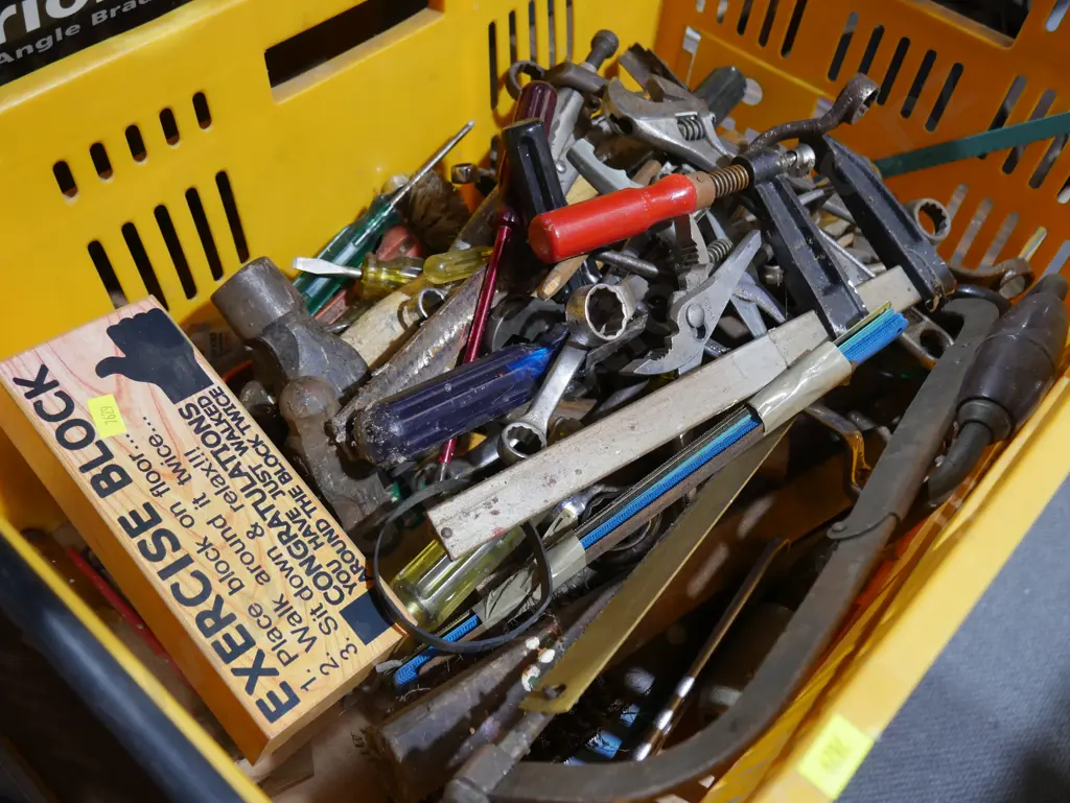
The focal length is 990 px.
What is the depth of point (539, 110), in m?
0.52
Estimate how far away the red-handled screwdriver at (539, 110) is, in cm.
53.3
